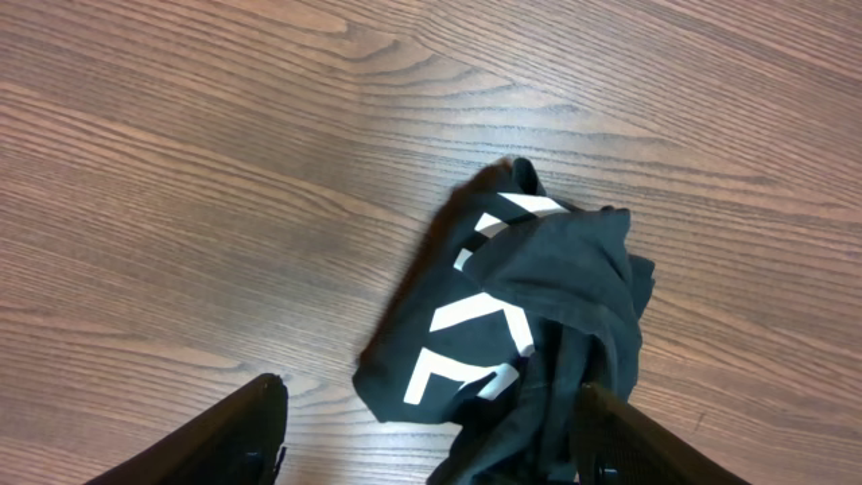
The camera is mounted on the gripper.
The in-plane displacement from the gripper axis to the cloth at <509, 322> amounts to 5 centimeters to the right and 11 centimeters down.
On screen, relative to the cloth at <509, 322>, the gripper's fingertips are lower.
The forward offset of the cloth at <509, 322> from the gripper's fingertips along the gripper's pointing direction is 18 centimeters.
